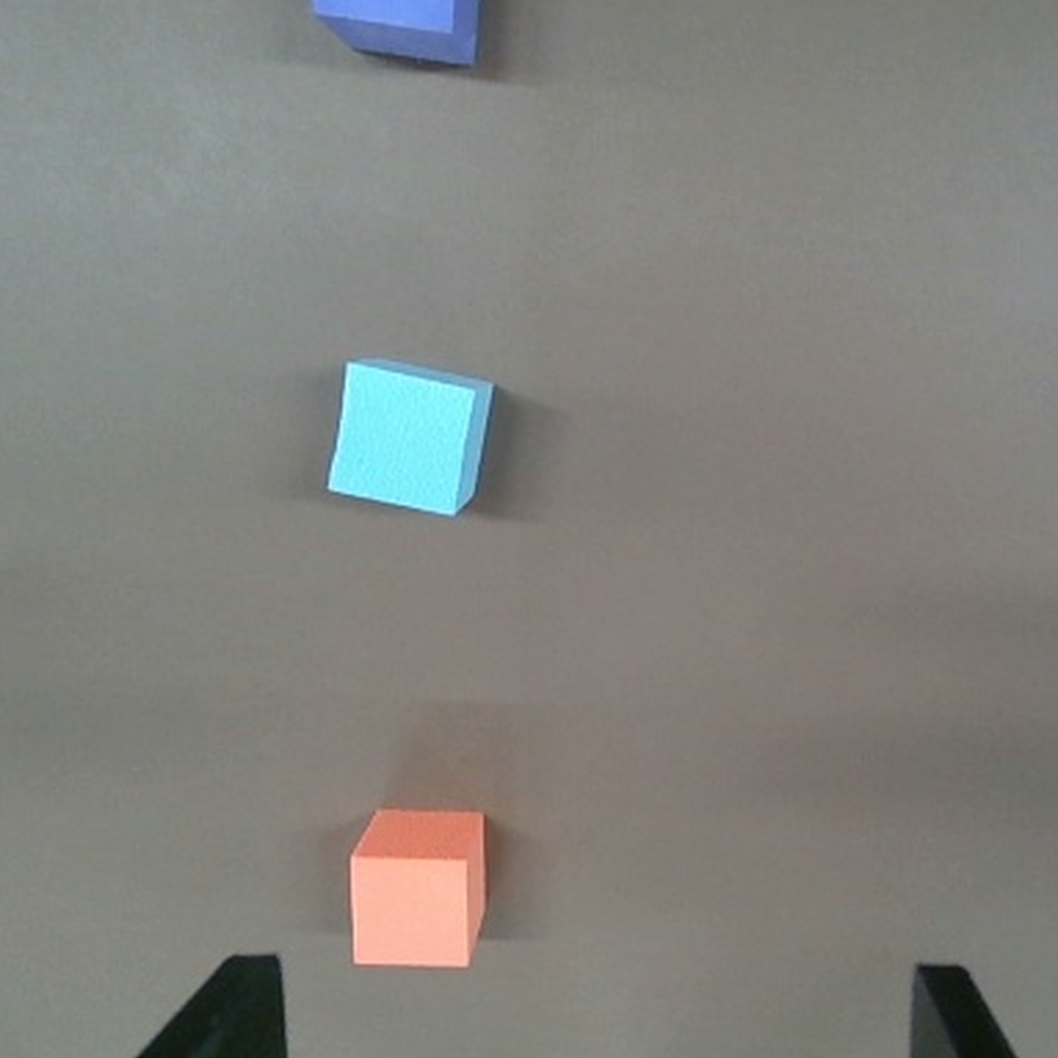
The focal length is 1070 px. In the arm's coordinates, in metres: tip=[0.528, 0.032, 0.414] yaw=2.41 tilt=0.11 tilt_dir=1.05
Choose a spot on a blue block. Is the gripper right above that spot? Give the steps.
Blue block: at (410, 421)
Spot straight below the gripper: (630, 534)
Error right in the image: about -0.101 m
Error up in the image: about 0.066 m
Image right, in the arm's axes = (cos(yaw), sin(yaw)) = (cos(2.41), sin(2.41)) = (-0.744, 0.668)
Image up, in the arm's axes = (-sin(yaw), cos(yaw)) = (-0.668, -0.744)
Move = error right * image right + error up * image up = -0.101 * (-0.744, 0.668) + 0.066 * (-0.668, -0.744) = (0.031, -0.117) m
Goal = tip + move = (0.528, 0.032) + (0.031, -0.117) = (0.559, -0.085) m
Length of the move = sqrt(0.031^2 + (-0.117)^2) = 0.121 m
Lined up (within 0.02 m)? 0.121 >= 0.02, so no
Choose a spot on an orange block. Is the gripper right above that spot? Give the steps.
Orange block: at (415, 857)
Spot straight below the gripper: (630, 534)
Error right in the image: about -0.116 m
Error up in the image: about -0.164 m
Image right, in the arm's axes = (cos(yaw), sin(yaw)) = (cos(2.41), sin(2.41)) = (-0.744, 0.668)
Image up, in the arm's axes = (-sin(yaw), cos(yaw)) = (-0.668, -0.744)
Move = error right * image right + error up * image up = -0.116 * (-0.744, 0.668) + (-0.164) * (-0.668, -0.744) = (0.196, 0.045) m
Goal = tip + move = (0.528, 0.032) + (0.196, 0.045) = (0.724, 0.077) m
Length of the move = sqrt(0.196^2 + 0.045^2) = 0.201 m
Lined up (within 0.02 m)? 0.201 >= 0.02, so no
